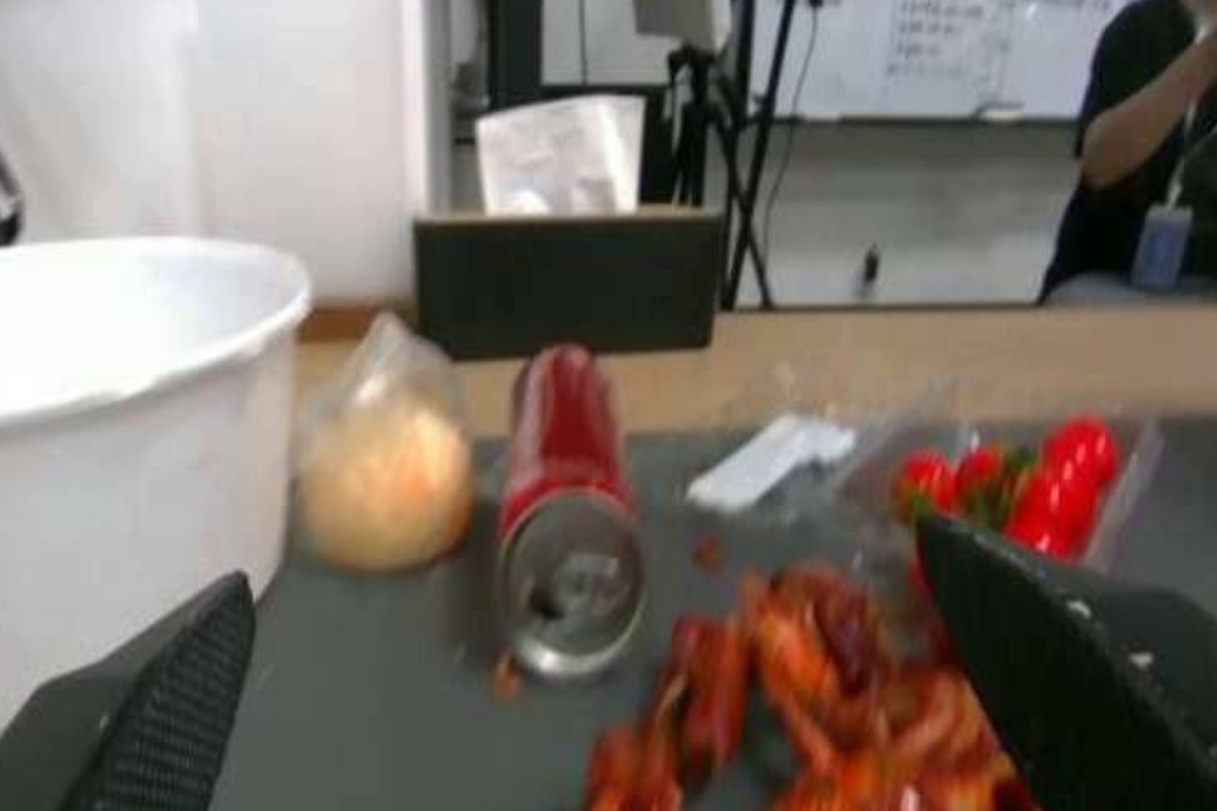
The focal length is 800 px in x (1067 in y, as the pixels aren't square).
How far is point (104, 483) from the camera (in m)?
0.243
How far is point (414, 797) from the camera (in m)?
0.240
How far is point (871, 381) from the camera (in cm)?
50.8
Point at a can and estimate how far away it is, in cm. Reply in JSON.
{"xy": [572, 516], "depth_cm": 26.6}
